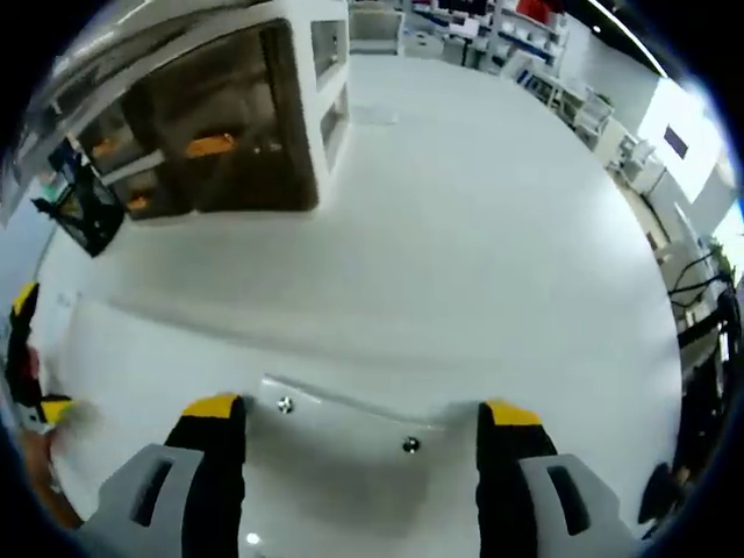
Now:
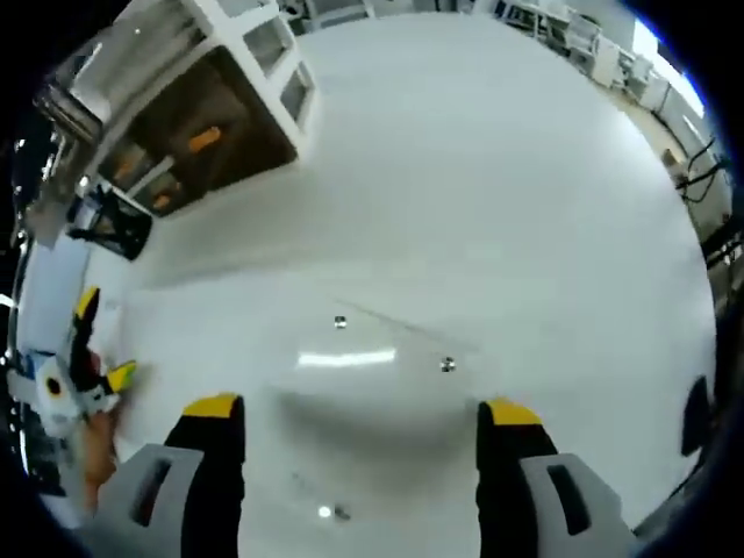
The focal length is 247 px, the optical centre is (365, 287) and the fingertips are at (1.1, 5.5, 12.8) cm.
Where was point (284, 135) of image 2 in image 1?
[311, 167]
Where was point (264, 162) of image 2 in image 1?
[276, 195]
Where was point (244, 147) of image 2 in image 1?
[253, 169]
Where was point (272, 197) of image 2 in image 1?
[277, 244]
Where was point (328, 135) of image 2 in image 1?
[356, 182]
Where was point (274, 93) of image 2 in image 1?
[318, 111]
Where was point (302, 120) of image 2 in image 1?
[332, 154]
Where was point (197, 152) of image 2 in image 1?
[192, 158]
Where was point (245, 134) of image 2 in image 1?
[261, 154]
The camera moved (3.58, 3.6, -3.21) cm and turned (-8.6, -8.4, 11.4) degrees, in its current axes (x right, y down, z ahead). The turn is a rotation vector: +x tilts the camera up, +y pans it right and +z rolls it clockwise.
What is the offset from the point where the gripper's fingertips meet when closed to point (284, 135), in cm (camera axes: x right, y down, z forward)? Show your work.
In image 1: (311, 167)
Lens distortion: too large to triangulate
Estimated depth: about 16.2 cm
Right of the camera: about -6.5 cm
Down from the camera: about -12.1 cm
From the fingertips = (right, down, depth) - fingertips = (-6.5, -12.1, 16.2) - (1.1, 5.5, 12.8) = (-7.6, -17.6, 3.4) cm
Between the fingers? no
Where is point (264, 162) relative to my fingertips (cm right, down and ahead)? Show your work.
In image 1: (276, 195)
Lens distortion: too large to triangulate
Estimated depth: about 18.4 cm
Right of the camera: about -8.9 cm
Down from the camera: about -11.0 cm
From the fingertips = (right, down, depth) - fingertips = (-8.9, -11.0, 18.4) - (1.1, 5.5, 12.8) = (-10.0, -16.5, 5.6) cm
Between the fingers? no
